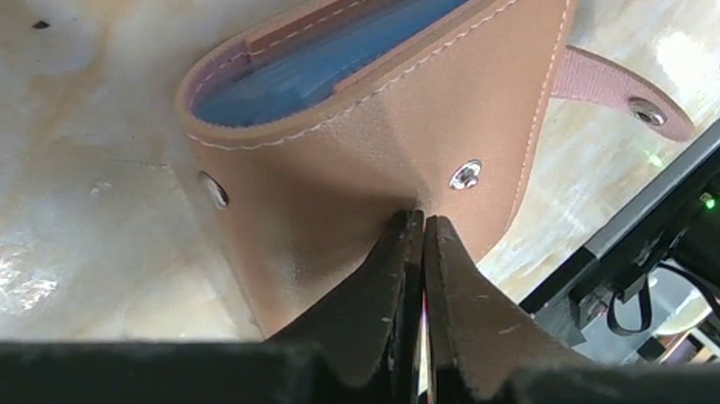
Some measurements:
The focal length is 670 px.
- Is the separation between the card holder at <418, 133> and the tool tip below 0.016 m? Answer in JSON.
- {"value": false}
